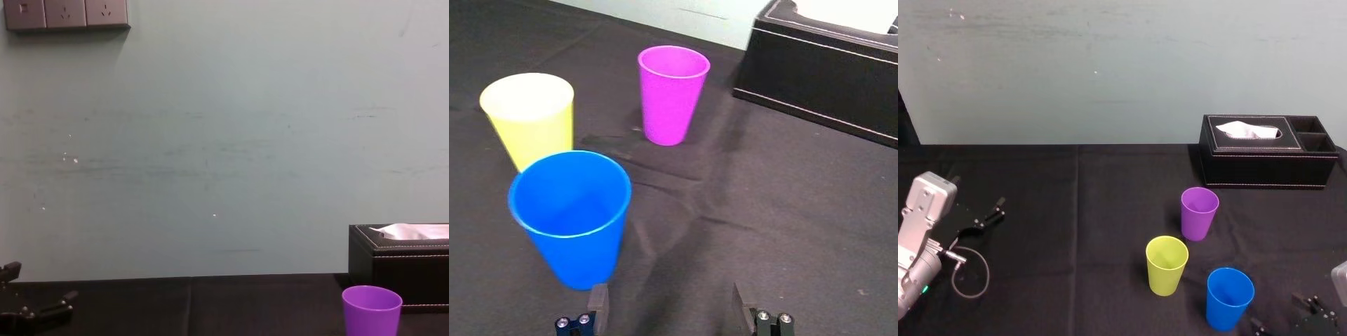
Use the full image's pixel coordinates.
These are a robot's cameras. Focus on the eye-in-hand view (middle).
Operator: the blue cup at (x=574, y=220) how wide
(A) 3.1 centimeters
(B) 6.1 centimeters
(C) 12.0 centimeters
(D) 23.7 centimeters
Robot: B
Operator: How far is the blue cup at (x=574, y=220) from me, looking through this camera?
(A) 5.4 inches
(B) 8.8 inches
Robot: B
